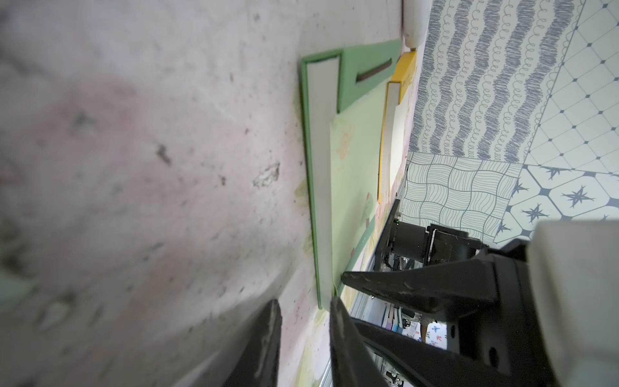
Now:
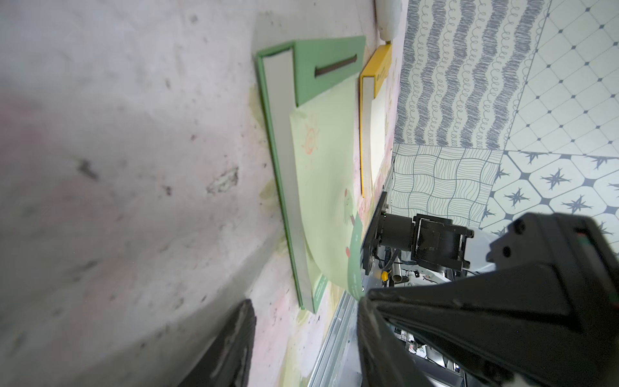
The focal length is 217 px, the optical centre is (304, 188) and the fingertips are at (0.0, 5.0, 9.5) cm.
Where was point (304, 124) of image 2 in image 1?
[340, 129]
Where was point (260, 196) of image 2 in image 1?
[295, 193]
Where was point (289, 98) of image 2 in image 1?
[330, 104]
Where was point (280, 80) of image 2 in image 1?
[324, 86]
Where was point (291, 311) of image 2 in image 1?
[311, 311]
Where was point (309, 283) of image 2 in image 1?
[328, 285]
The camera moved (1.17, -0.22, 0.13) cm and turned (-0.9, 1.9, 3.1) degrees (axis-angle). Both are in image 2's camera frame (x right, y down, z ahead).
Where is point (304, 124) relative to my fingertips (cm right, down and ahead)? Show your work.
Match in image 1: (340, 129)
Lens distortion: small
Without the rotation = (340, 129) rotated by (0.9, -1.9, -3.1) degrees = (329, 124)
Parallax in x = 329 − 304 = 25 px
Pixels from centre = 329 − 304 = 25 px
Depth = (focal length × move right − pixels from centre × move ahead) / parallax = (217 × 1.17 − 25 × 0.13) / 25 = (253.89 − 3.25) / 25 = 250.64 / 25 = 10.0 cm
Right of the camera = (x − centre x) × depth / focal length = (304 − 304) × 10.0 / 217 = 0.0 cm
Down from the camera = (y − centre y) × depth / focal length = (124 − 188) × 10.0 / 217 = -2.9 cm
From the fingertips = (right, down, depth) − fingertips = (0.0, -2.9, 10.0) − (0.0, 5.0, 9.5) = (0.0, -7.9, 0.5) cm
Is that point where the fingertips would close? no
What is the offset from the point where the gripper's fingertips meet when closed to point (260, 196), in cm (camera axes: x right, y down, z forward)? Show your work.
Match in image 1: (295, 193)
Lens distortion: small
Without the rotation = (295, 193) rotated by (0.9, -1.9, -3.1) degrees = (288, 190)
Parallax in x = 288 − 260 = 28 px
Pixels from centre = 288 − 304 = -16 px
Depth = (focal length × move right − pixels from centre × move ahead) / parallax = (217 × 1.17 − (-16) × 0.13) / 28 = (253.89 − (-2.08)) / 28 = 255.97 / 28 = 9.1 cm
Right of the camera = (x − centre x) × depth / focal length = (260 − 304) × 9.1 / 217 = -1.8 cm
Down from the camera = (y − centre y) × depth / focal length = (196 − 188) × 9.1 / 217 = 0.3 cm
From the fingertips = (right, down, depth) − fingertips = (-1.8, 0.3, 9.1) − (0.0, 5.0, 9.5) = (-1.8, -4.7, -0.4) cm
Is that point where the fingertips would close? no
